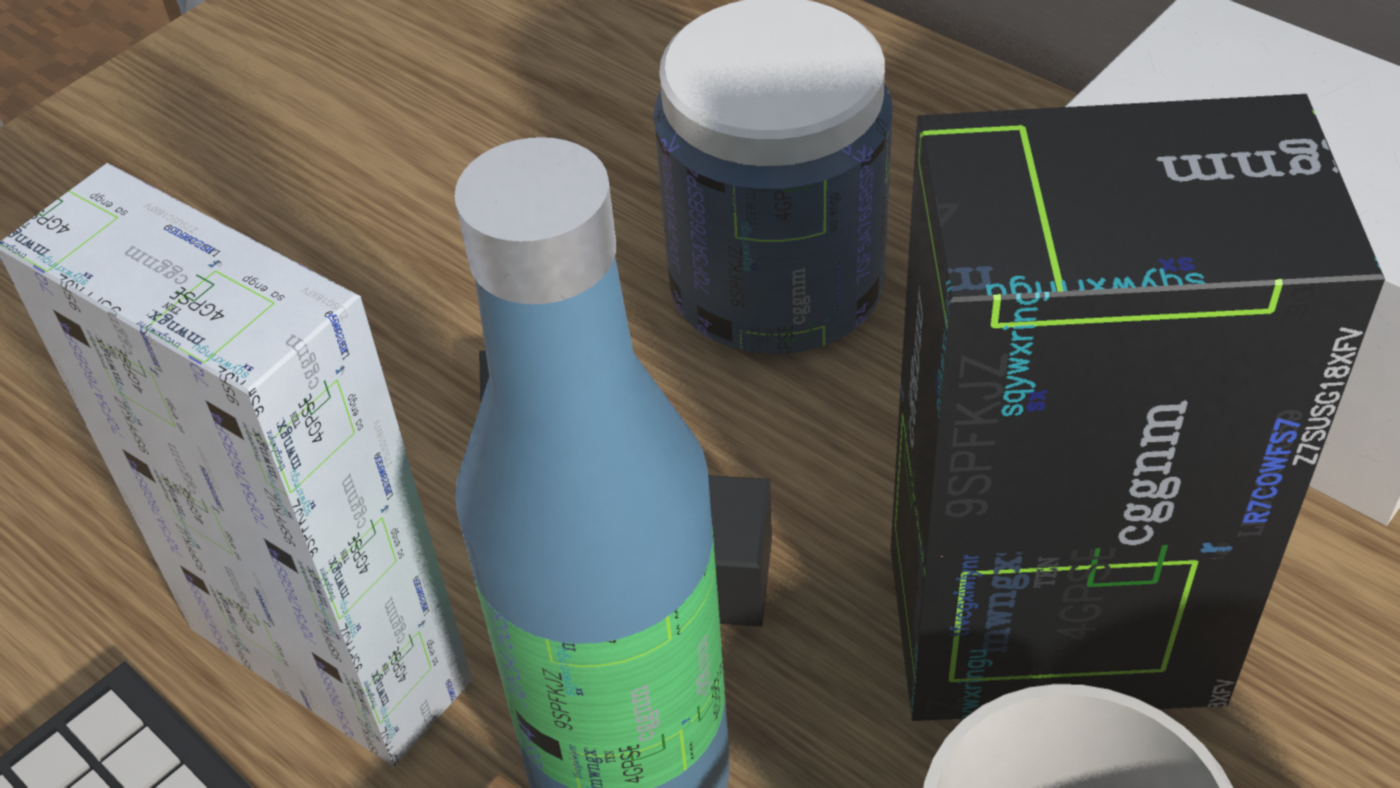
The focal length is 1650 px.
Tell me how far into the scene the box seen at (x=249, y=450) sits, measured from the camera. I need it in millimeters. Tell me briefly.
The depth is 393 millimetres.
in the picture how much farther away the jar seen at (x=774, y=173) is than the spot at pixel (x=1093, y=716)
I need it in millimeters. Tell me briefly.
By about 118 millimetres.
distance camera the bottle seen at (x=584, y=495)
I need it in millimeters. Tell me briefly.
About 360 millimetres.
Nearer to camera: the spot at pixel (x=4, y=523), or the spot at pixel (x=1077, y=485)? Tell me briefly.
Should be the spot at pixel (x=1077, y=485).
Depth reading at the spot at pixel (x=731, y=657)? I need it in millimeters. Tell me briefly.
That's 519 millimetres.
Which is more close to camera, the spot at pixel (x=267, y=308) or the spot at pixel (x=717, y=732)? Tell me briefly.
The spot at pixel (x=267, y=308), I think.
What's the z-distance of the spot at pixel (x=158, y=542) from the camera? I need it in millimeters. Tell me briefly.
About 491 millimetres.
